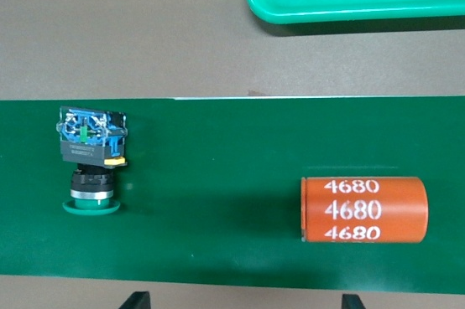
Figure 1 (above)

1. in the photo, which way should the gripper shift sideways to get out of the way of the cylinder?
Left
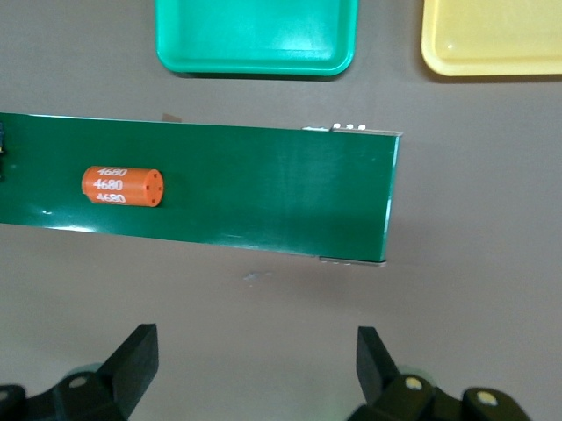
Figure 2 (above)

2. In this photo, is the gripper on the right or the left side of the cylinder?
Right
